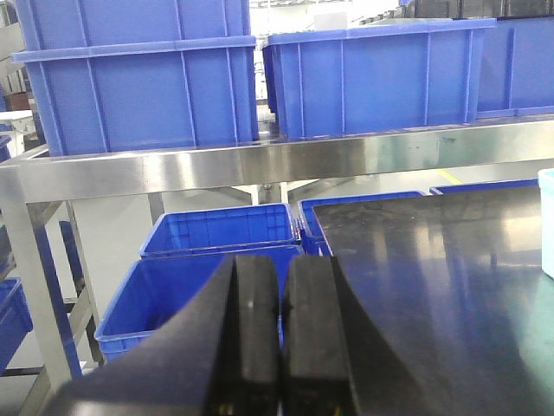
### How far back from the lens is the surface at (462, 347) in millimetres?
It's about 332 mm away.

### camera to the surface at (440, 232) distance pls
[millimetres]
530 mm from the camera.

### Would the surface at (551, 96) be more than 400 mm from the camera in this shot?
Yep.

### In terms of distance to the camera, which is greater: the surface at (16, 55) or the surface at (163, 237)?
The surface at (163, 237) lies farther out.

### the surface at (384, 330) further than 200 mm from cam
Yep.

